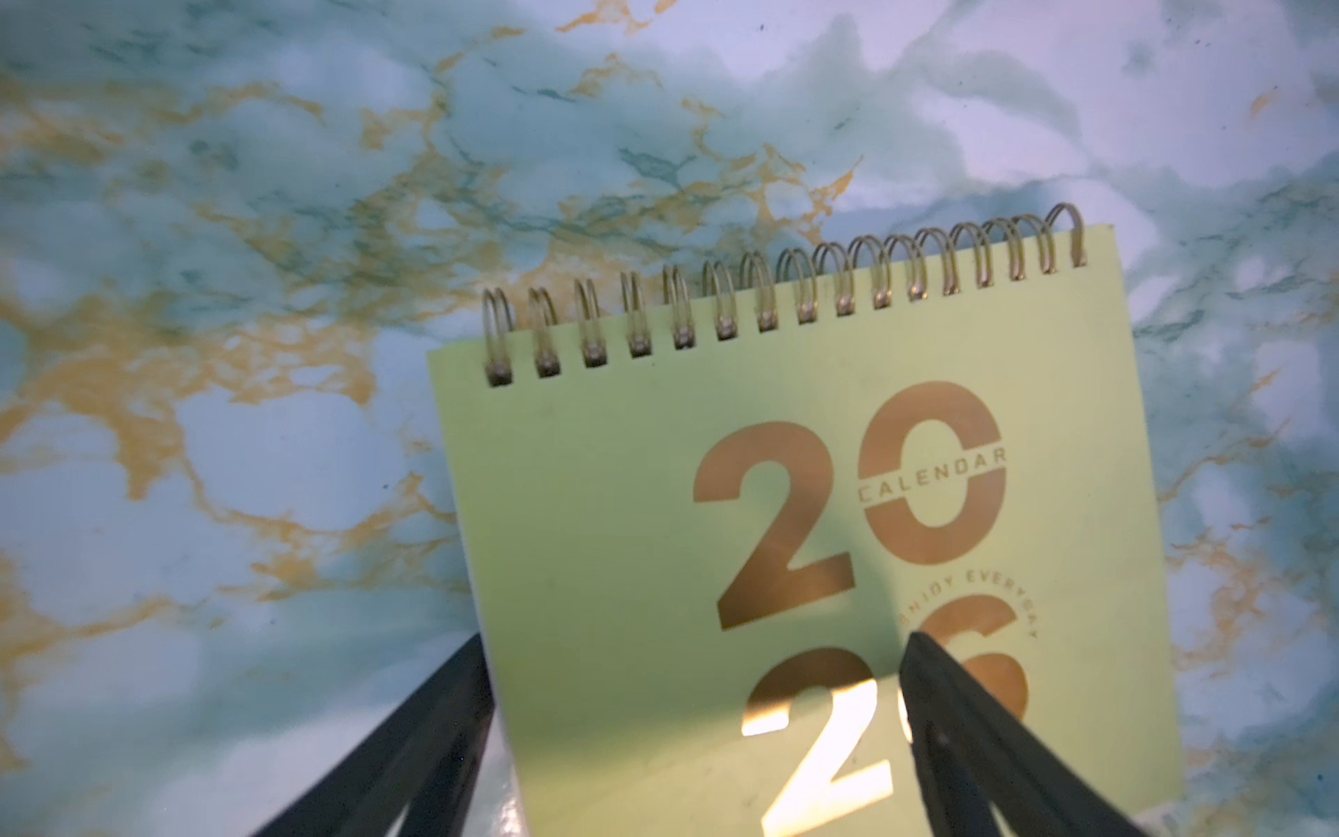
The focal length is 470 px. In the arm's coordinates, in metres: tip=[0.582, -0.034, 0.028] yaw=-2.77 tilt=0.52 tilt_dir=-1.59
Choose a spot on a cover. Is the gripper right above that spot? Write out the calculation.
Cover: at (797, 434)
Going straight down, the gripper lands at: (691, 657)
Offset right in the image ≈ 0.022 m
Offset up in the image ≈ 0.042 m
Image right, in the arm's axes = (cos(yaw), sin(yaw)) = (cos(-2.77), sin(-2.77)) = (-0.932, -0.363)
Image up, in the arm's axes = (-sin(yaw), cos(yaw)) = (0.363, -0.932)
Move = offset right × image right + offset up × image up = 0.022 × (-0.932, -0.363) + 0.042 × (0.363, -0.932) = (-0.005, -0.047) m
New position = tip + move = (0.582, -0.034) + (-0.005, -0.047) = (0.577, -0.081) m
Length of the move = √((-0.005)² + (-0.047)²) = 0.047 m
Lined up (within 0.02 m)? 0.047 ≥ 0.02, so no
